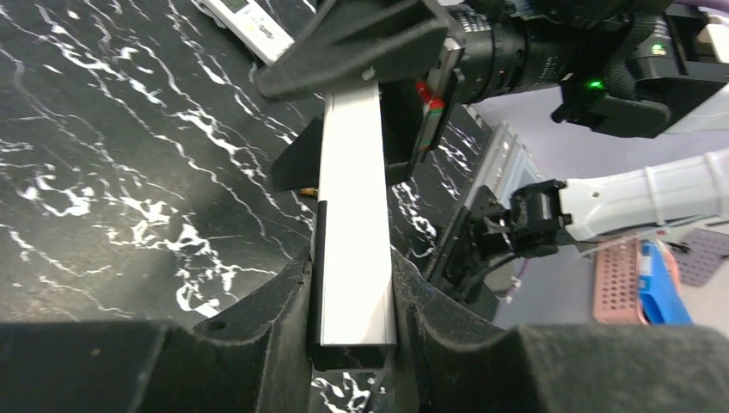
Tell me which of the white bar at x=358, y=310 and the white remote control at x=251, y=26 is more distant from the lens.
the white remote control
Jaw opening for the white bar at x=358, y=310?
about 0.8 inches
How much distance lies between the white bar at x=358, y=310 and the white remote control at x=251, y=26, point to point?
about 15.6 inches
